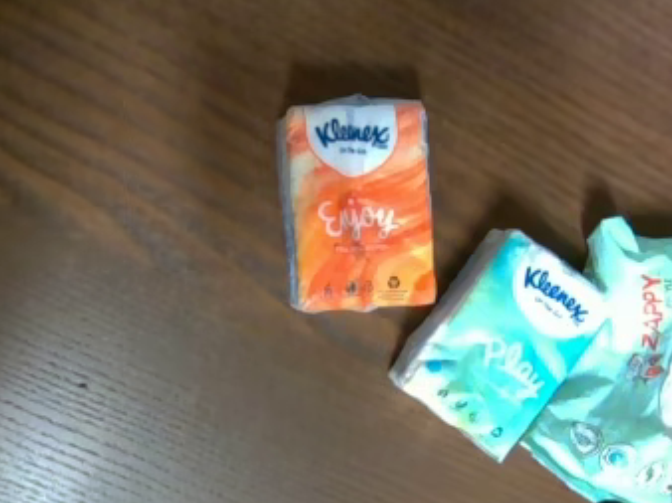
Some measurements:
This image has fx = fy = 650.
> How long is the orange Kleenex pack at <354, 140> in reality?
7.5 cm
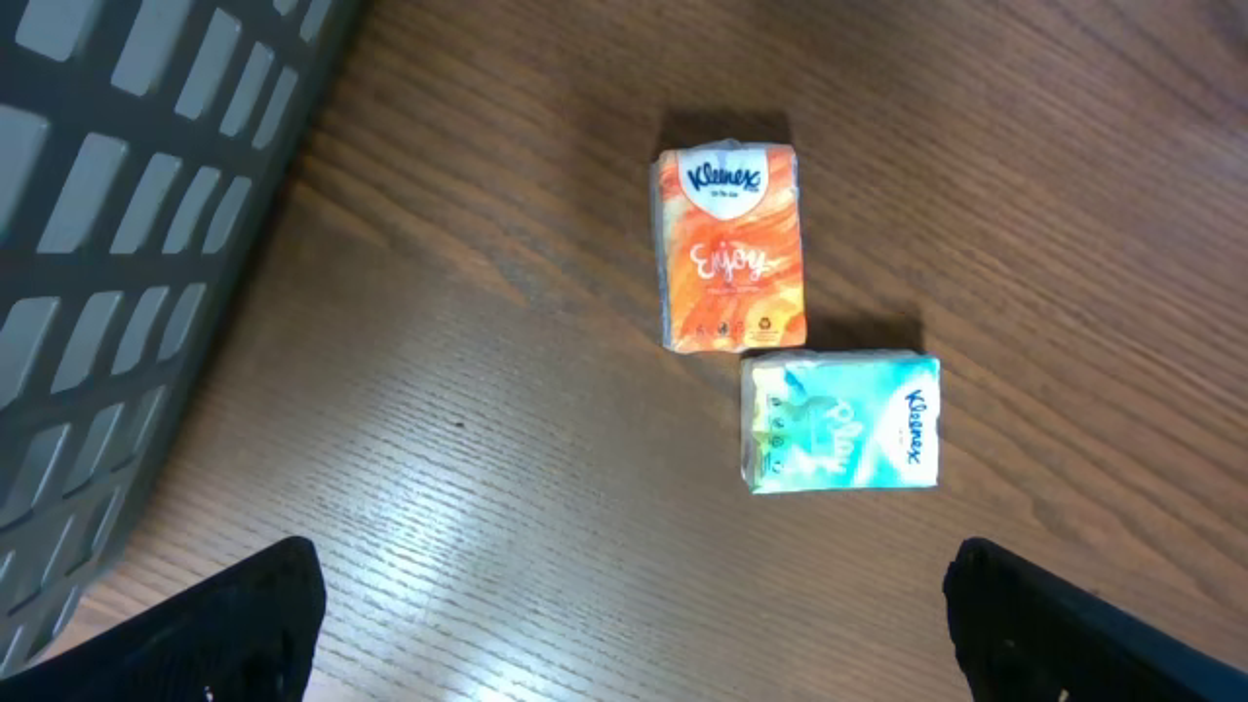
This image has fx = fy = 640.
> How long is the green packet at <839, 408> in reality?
7.4 cm
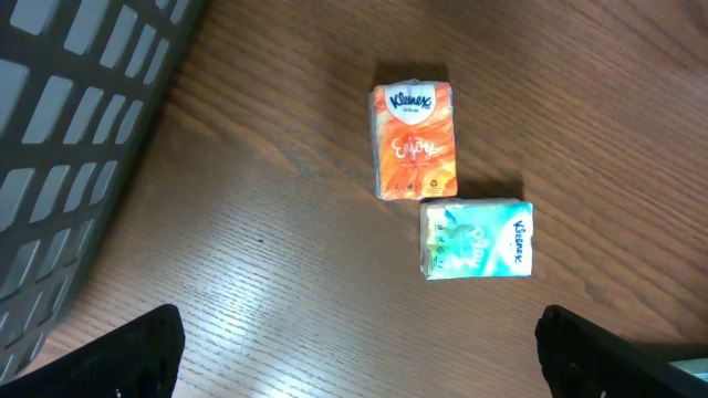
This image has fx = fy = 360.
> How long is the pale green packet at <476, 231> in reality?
7.3 cm
